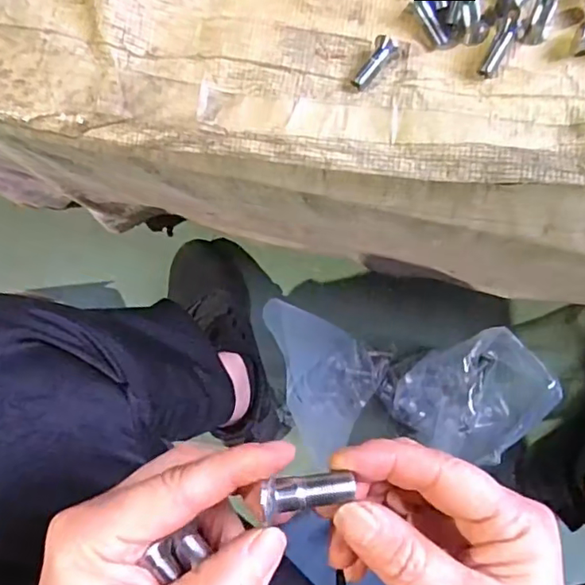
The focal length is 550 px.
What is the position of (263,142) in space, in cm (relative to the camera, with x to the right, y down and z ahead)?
(-1.9, -9.7, 35.9)

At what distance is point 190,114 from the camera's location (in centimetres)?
36.3

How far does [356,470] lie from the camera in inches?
7.92

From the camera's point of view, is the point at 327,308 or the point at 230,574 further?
the point at 327,308

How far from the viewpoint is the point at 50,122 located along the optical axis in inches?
14.68

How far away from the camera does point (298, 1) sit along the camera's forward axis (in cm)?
38.6

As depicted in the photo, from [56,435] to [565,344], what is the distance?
56.1cm

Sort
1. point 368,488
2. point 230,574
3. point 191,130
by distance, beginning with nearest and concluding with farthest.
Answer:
1. point 230,574
2. point 368,488
3. point 191,130

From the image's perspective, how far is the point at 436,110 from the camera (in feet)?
1.164

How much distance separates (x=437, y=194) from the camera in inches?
14.64

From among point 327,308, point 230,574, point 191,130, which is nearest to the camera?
point 230,574

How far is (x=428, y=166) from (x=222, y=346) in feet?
1.000

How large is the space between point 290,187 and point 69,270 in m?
0.415

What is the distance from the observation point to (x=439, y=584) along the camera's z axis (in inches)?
7.27

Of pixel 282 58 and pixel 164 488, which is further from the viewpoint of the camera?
pixel 282 58

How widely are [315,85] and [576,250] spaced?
0.693 feet

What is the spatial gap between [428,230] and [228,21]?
20.4 centimetres

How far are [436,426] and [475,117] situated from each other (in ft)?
1.184

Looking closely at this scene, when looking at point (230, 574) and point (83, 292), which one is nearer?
point (230, 574)

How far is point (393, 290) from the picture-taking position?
2.214 feet

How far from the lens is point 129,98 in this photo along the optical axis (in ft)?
1.193

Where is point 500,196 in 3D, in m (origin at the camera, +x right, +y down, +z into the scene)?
(0.137, -0.063, 0.364)

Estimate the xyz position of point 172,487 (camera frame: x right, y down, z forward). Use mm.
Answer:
(-41, 66, 189)
